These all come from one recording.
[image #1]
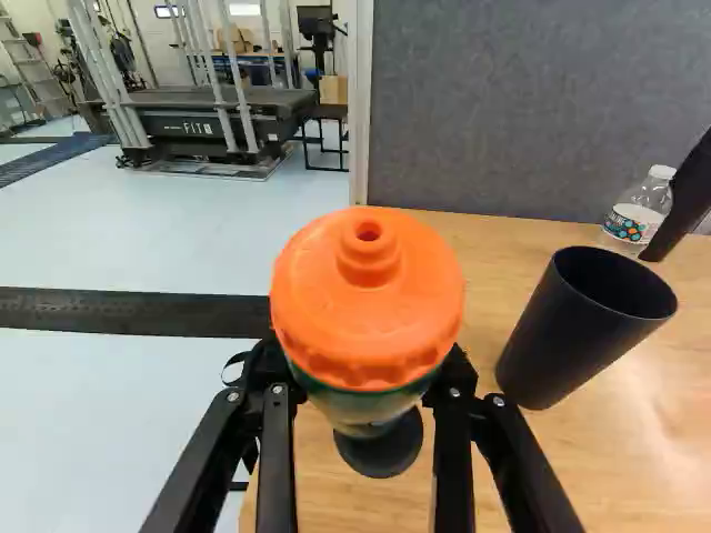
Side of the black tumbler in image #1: right.
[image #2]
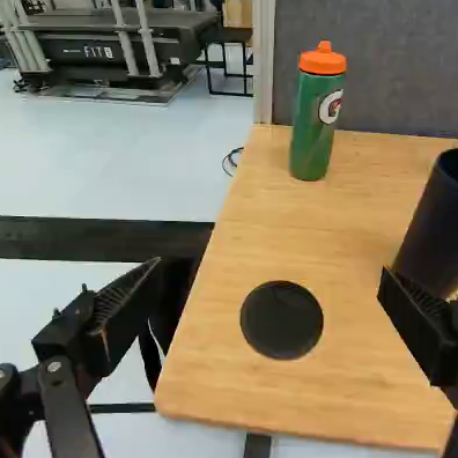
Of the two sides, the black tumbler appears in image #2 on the right.
